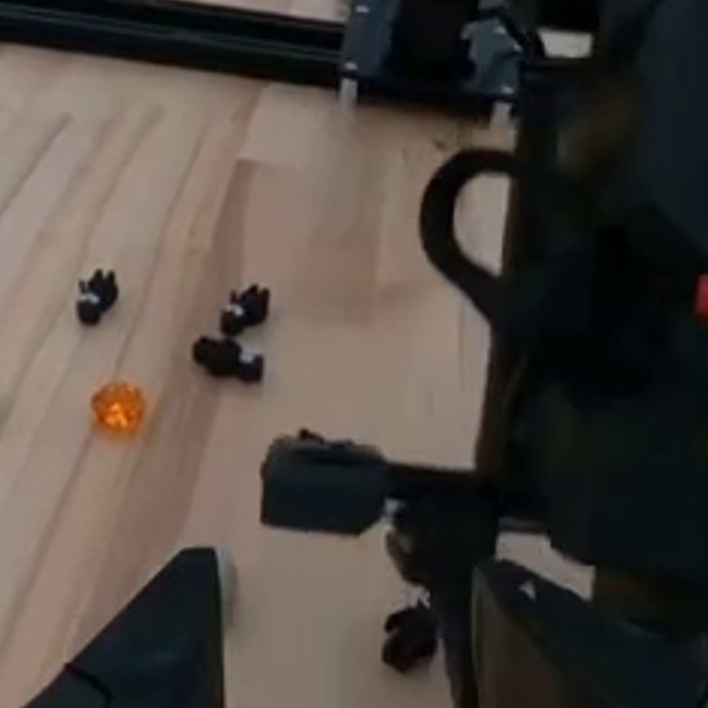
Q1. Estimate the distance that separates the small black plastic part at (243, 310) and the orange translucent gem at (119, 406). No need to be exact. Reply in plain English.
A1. A straight line from the small black plastic part at (243, 310) to the orange translucent gem at (119, 406) would be 9 cm long.

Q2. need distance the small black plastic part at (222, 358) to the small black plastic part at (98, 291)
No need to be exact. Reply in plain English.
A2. The straight-line distance between the small black plastic part at (222, 358) and the small black plastic part at (98, 291) is 8 cm.

